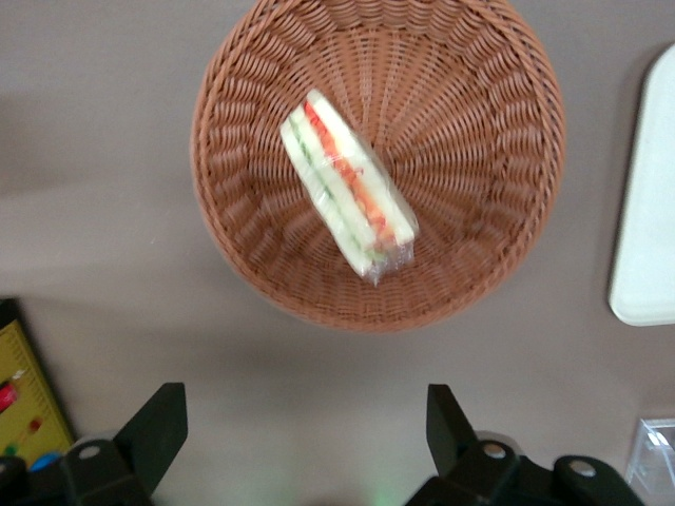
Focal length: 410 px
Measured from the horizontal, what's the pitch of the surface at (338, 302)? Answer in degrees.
58

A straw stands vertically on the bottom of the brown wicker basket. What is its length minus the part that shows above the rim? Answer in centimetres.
4.4

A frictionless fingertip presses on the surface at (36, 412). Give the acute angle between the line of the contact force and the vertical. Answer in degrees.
89

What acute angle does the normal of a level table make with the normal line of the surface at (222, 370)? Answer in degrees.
0

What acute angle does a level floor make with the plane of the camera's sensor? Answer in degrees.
23

